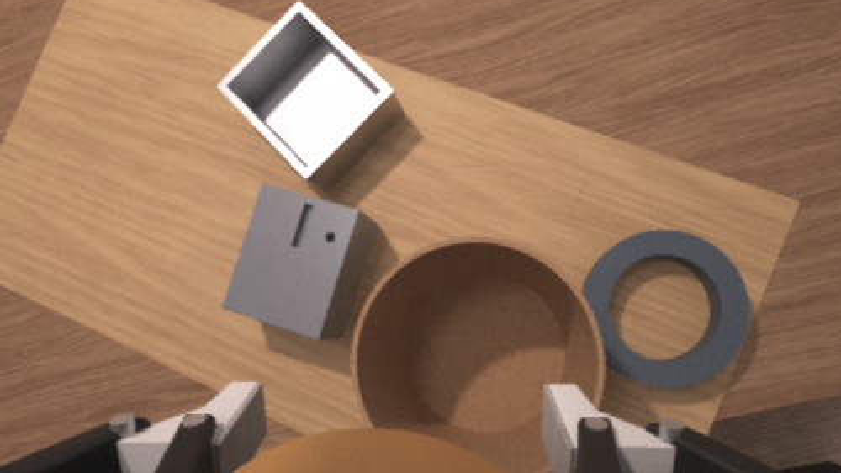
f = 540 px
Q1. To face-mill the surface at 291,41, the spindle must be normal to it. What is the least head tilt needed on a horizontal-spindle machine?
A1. 0 degrees

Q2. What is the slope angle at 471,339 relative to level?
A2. 0 degrees

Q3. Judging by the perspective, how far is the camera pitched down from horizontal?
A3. 76 degrees

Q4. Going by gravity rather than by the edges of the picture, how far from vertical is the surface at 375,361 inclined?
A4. 4 degrees

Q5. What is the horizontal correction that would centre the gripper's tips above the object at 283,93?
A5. 243 mm

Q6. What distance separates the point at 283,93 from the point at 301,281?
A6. 180 mm

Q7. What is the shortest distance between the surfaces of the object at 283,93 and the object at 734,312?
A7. 198 mm

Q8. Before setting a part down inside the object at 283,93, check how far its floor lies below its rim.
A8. 42 mm

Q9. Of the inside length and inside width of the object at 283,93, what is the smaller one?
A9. 83 mm

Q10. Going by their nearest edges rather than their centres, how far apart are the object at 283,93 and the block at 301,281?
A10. 13 mm

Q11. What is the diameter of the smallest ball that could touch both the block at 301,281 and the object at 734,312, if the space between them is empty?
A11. 172 mm

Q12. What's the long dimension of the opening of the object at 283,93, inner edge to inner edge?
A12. 99 mm

